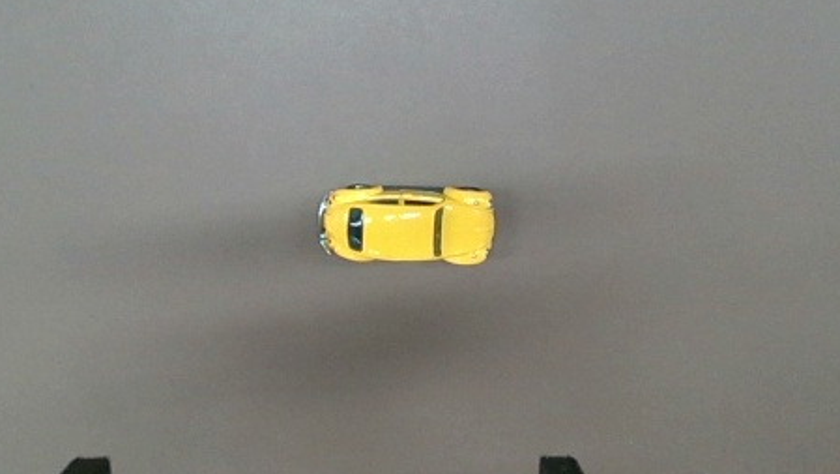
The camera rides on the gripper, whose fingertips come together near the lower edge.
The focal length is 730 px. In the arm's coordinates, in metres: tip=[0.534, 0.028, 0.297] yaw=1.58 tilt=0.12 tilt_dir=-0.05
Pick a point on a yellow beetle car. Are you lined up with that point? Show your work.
Yellow beetle car: at (363, 222)
Spot straight below the gripper: (358, 205)
Error right in the image ≈ 0.004 m
Error up in the image ≈ -0.009 m
Image right, in the arm's axes = (cos(yaw), sin(yaw)) = (cos(1.58), sin(1.58)) = (-0.009, 1.000)
Image up, in the arm's axes = (-sin(yaw), cos(yaw)) = (-1.000, -0.009)
Move = error right × image right + error up × image up = 0.004 × (-0.009, 1.000) + (-0.009) × (-1.000, -0.009) = (0.009, 0.004) m
Target = tip + move = (0.534, 0.028) + (0.009, 0.004) = (0.543, 0.032) m
Distance to move = √(0.009² + 0.004²) = 0.010 m
Lined up (within 0.02 m)? 0.010 < 0.02, so yes
